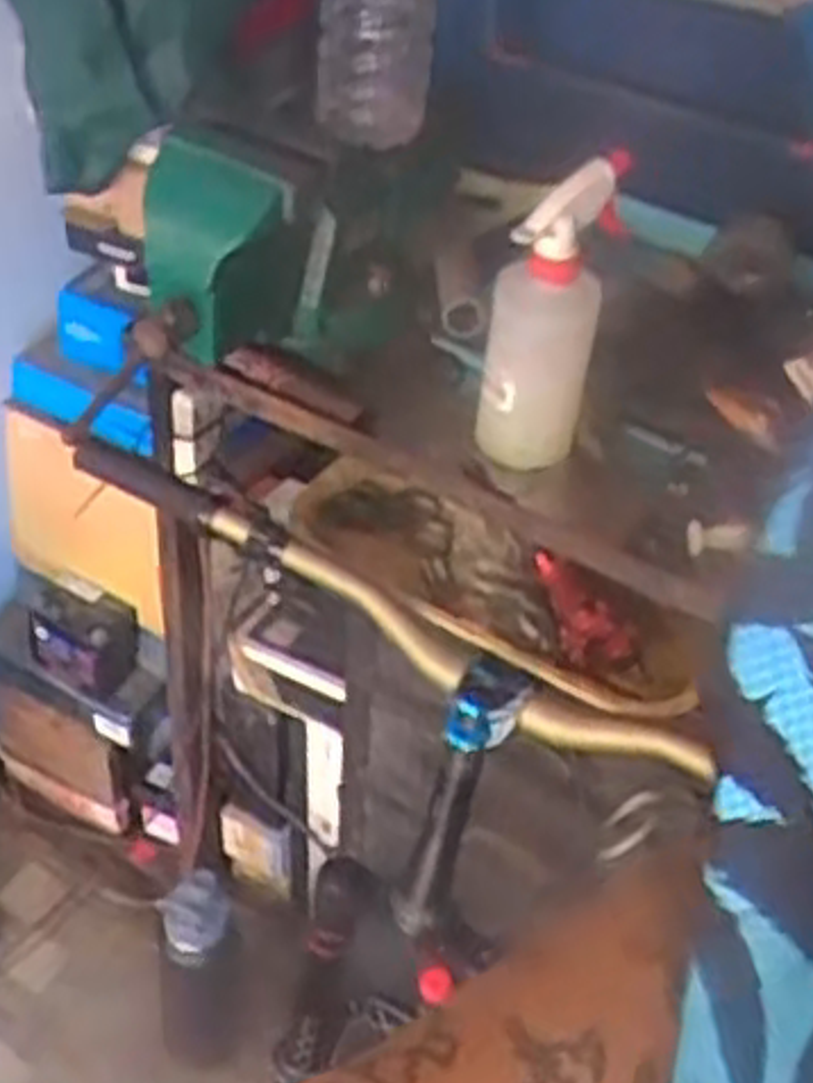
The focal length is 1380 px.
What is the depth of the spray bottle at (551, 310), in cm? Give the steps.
Endpoints: (594, 156), (532, 471)
Actual span ≈ 22.6 cm
Span in pixels = sqrt((594 - 532)^2 + (471 - 156)^2) = 321 px
Distance from the camera = focal length * actual span / span in pixels = 1380 * 22.6 / 321 = 97.2 cm
